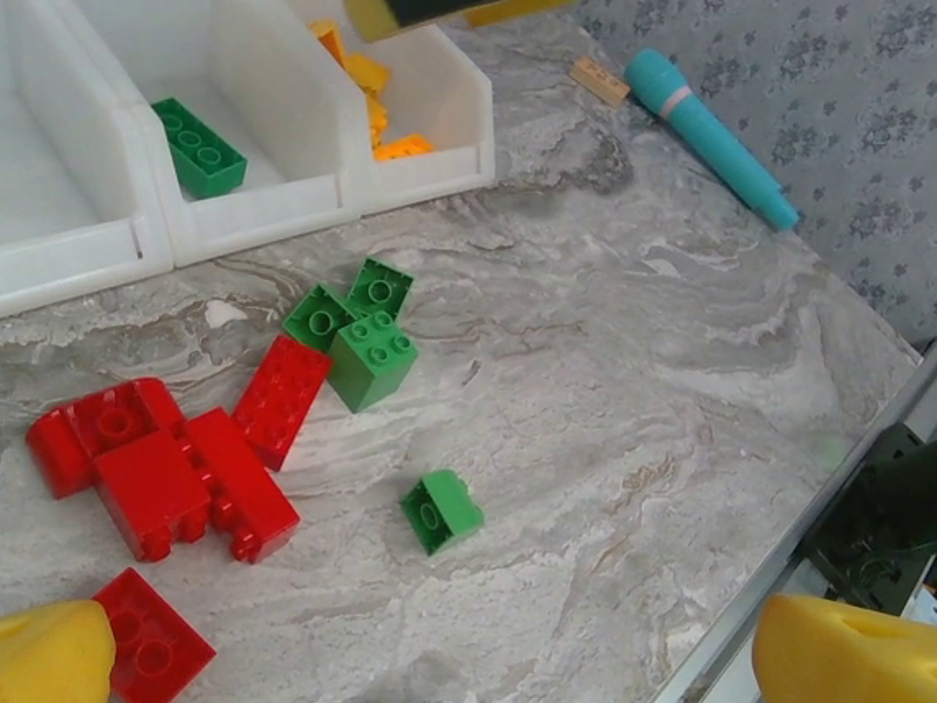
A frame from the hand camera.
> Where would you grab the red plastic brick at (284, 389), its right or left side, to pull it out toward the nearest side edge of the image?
left
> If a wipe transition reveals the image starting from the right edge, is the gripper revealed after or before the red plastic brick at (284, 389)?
before
